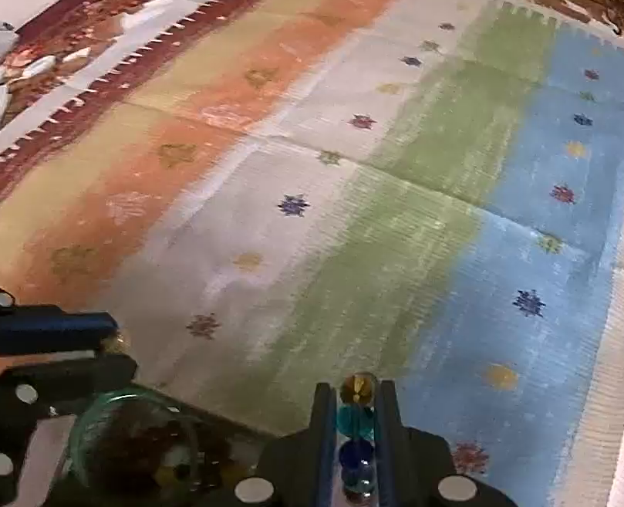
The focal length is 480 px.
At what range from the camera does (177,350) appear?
0.305 m

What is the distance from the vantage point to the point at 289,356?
298mm

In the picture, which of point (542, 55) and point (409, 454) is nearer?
point (409, 454)

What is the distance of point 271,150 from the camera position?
1.352 ft

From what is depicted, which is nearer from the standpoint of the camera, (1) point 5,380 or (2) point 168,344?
(1) point 5,380

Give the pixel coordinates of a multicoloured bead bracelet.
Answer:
(359, 438)

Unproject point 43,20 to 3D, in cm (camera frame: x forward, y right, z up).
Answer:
(68.5, -49.5, 42.6)

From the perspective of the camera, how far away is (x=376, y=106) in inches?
17.29

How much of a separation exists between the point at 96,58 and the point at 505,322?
0.597m

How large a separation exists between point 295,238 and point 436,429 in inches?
6.75

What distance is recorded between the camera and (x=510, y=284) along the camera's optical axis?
12.25 inches

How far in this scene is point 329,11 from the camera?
1.873 feet

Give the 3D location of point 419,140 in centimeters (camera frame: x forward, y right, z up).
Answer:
(40.7, 9.4, 10.2)

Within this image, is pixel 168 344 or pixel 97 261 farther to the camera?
pixel 97 261

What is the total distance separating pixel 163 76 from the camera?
513 millimetres

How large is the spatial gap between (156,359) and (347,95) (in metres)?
0.305

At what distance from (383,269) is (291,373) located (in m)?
0.098

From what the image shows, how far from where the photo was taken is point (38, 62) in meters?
0.567
